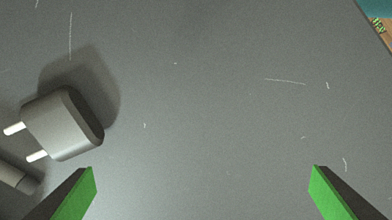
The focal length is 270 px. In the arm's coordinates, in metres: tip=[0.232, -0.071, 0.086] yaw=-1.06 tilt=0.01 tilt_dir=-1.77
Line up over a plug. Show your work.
Plug: at (60, 124)
Where the gripper would land: (200, 119)
Offset right in the image ≈ -0.073 m
Offset up in the image ≈ 0.005 m
Image right, in the arm's axes = (cos(yaw), sin(yaw)) = (cos(-1.06), sin(-1.06)) = (0.489, -0.872)
Image up, in the arm's axes = (-sin(yaw), cos(yaw)) = (0.872, 0.489)
Move = offset right · image right + offset up · image up = -0.073 · (0.489, -0.872) + 0.005 · (0.872, 0.489) = (-0.031, 0.066) m
New position = tip + move = (0.232, -0.071) + (-0.031, 0.066) = (0.201, -0.005) m
Length of the move = √((-0.031)² + 0.066²) = 0.073 m
Already lined up (within 0.02 m)? 0.073 ≥ 0.02, so no
